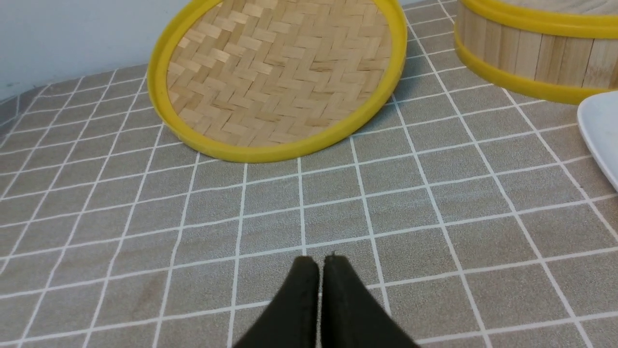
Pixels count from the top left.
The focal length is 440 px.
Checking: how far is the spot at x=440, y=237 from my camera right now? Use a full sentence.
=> The depth of the spot at x=440, y=237 is 11.3in.
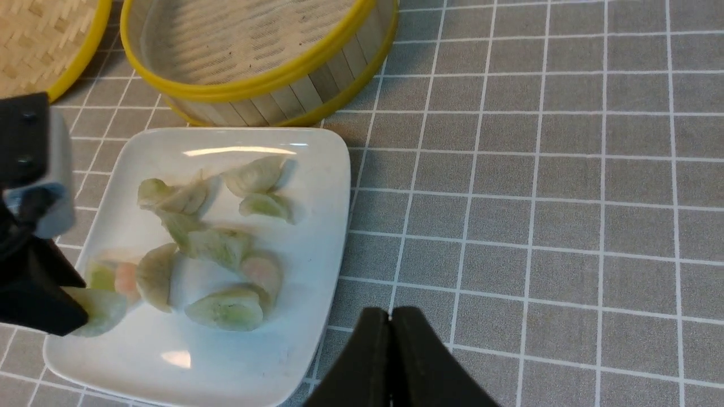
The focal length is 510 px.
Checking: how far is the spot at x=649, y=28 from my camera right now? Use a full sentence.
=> The depth of the spot at x=649, y=28 is 16.7in.
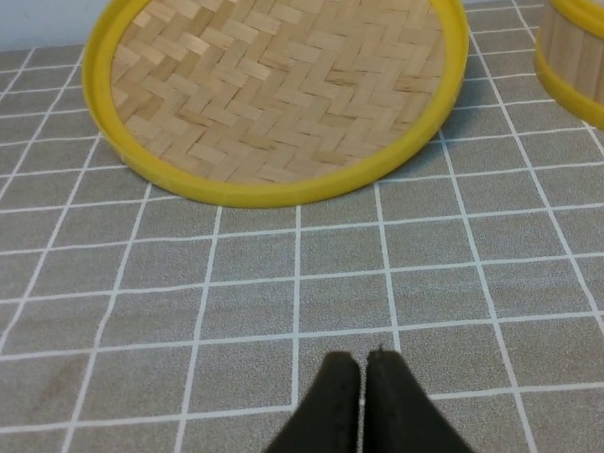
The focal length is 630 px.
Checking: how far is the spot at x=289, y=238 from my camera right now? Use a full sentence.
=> The depth of the spot at x=289, y=238 is 14.0in.
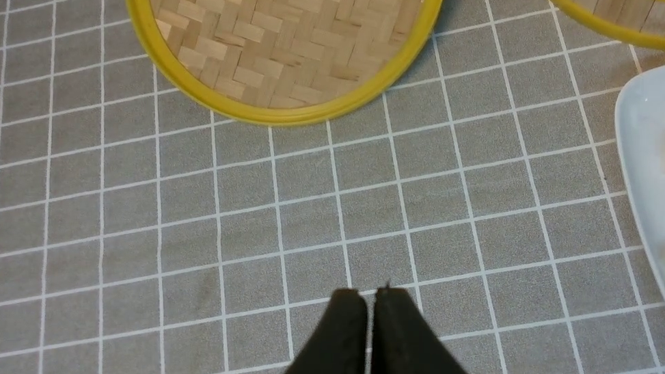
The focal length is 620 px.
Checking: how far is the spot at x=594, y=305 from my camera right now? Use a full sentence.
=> The depth of the spot at x=594, y=305 is 16.0in.
